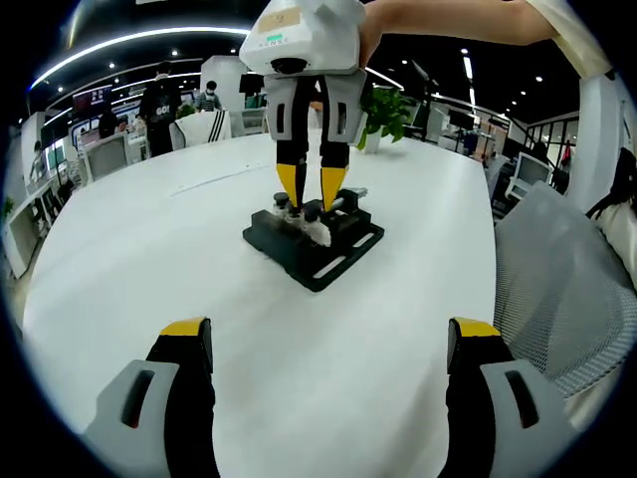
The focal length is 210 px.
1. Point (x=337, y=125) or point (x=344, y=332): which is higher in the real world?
It's point (x=337, y=125).
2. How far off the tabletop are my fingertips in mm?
The tips are 49 millimeters up.
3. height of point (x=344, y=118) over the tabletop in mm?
Its height is 155 millimeters.
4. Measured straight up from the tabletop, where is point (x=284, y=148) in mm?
It's 124 millimeters up.
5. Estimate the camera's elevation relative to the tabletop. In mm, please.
It's 160 millimeters up.
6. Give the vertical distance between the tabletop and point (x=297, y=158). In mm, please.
Its height is 116 millimeters.
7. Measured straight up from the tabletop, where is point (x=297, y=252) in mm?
Its height is 34 millimeters.
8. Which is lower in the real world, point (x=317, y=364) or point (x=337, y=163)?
It's point (x=317, y=364).
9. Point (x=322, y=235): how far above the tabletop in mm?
It's 38 millimeters up.
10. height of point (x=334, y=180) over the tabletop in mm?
Its height is 100 millimeters.
